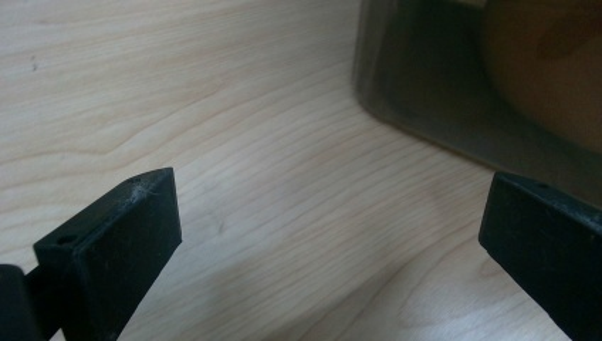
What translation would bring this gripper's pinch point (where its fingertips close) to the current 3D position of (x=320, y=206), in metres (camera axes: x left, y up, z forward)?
(0.002, -0.013, 0.020)

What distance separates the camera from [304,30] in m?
0.188

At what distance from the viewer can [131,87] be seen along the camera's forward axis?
16.0cm

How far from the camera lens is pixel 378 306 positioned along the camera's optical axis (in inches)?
4.48

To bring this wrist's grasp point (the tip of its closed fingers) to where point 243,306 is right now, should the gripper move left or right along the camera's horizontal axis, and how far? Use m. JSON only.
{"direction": "left", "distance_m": 0.031}

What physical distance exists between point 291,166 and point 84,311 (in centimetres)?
9.8

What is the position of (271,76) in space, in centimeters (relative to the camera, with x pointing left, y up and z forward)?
(1.6, 5.2, 16.8)

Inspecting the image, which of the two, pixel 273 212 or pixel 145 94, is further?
pixel 145 94

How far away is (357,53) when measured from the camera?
0.538ft

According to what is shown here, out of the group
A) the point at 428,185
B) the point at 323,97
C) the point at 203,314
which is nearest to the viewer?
the point at 203,314

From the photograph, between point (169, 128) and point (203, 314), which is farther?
point (169, 128)

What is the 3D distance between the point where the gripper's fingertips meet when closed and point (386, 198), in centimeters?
3.8

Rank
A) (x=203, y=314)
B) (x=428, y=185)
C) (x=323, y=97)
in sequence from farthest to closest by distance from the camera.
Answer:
(x=323, y=97), (x=428, y=185), (x=203, y=314)

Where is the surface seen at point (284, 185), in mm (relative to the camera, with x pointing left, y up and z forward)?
(7, -6, 136)

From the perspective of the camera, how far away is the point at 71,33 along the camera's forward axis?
0.587 feet

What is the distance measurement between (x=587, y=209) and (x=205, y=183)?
12.4cm

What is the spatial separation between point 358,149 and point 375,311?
70 mm

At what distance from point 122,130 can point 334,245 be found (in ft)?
0.371

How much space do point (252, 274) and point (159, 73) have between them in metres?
0.119

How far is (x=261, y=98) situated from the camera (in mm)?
160

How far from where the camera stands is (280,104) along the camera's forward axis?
0.519 feet

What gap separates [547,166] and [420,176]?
0.163 feet

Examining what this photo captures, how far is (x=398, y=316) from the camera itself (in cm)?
11.2

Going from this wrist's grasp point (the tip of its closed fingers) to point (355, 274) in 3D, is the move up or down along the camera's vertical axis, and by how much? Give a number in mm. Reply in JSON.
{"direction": "down", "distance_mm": 38}

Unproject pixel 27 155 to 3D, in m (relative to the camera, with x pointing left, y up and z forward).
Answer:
(0.124, 0.007, 0.138)

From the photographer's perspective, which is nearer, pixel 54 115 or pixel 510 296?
pixel 510 296

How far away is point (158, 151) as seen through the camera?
0.466 ft
